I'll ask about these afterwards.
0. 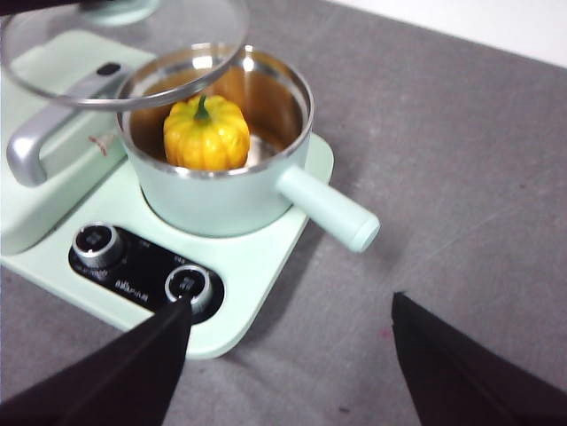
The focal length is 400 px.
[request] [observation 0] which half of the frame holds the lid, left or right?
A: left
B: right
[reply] A: left
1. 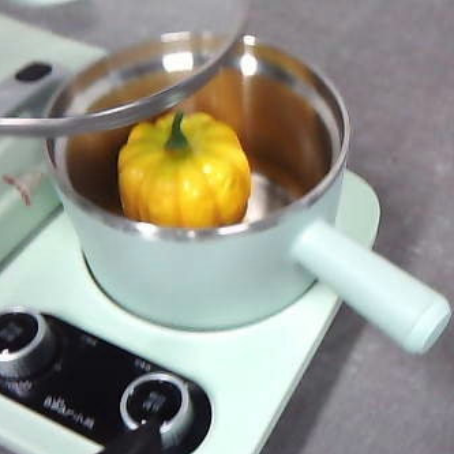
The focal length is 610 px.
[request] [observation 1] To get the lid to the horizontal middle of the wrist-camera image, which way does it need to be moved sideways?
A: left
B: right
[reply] B: right
